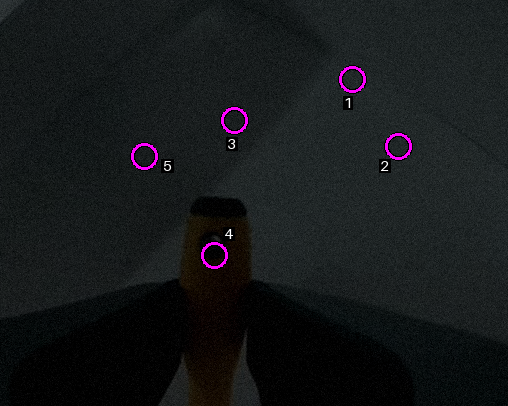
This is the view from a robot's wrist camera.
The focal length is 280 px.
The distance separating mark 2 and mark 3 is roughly 9.3 cm.
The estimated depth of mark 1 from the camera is 15.5 cm.
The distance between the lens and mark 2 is 14.5 cm.
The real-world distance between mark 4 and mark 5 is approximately 8.2 cm.
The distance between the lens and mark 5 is 15.5 cm.
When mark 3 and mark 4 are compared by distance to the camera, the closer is mark 4.
